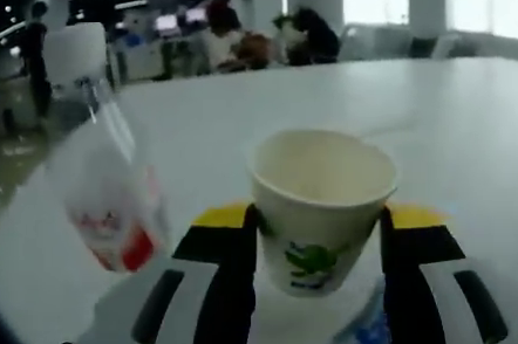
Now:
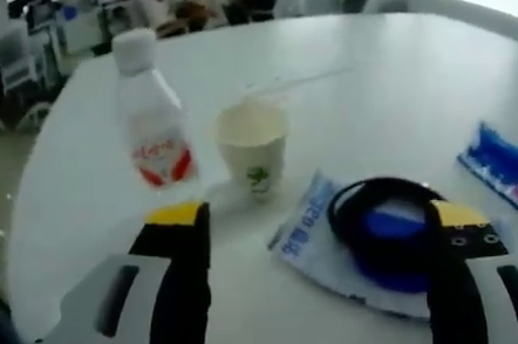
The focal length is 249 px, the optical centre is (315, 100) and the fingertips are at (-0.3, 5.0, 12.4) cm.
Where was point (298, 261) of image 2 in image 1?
out of view
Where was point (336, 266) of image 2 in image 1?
out of view
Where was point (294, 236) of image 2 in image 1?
out of view
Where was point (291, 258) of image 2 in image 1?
out of view
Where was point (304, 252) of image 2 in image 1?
out of view
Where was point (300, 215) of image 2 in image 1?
out of view
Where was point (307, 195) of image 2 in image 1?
[357, 324]
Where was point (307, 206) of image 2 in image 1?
[352, 343]
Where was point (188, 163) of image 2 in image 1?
[149, 248]
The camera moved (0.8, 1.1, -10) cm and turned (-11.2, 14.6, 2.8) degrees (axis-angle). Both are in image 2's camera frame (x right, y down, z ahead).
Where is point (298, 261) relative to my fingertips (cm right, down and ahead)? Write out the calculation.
Same point in image 1: out of view, so can't triangulate
Depth by eye ≈ 16.5 cm
Right of the camera ≈ -1.4 cm
Down from the camera ≈ 12.6 cm
From the fingertips = (right, down, depth) − fingertips = (-1.4, 12.6, 16.5) − (-0.3, 5.0, 12.4) = (-1.1, 7.6, 4.1) cm
If I closed now, would that point be between the fingertips? no
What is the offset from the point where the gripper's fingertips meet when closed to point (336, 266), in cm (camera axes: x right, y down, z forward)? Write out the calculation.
Same point in image 1: out of view, so can't triangulate
Depth by eye ≈ 16.4 cm
Right of the camera ≈ 1.7 cm
Down from the camera ≈ 13.1 cm
From the fingertips = (right, down, depth) − fingertips = (1.7, 13.1, 16.4) − (-0.3, 5.0, 12.4) = (2.0, 8.1, 4.0) cm
If I closed now, would that point be between the fingertips? no
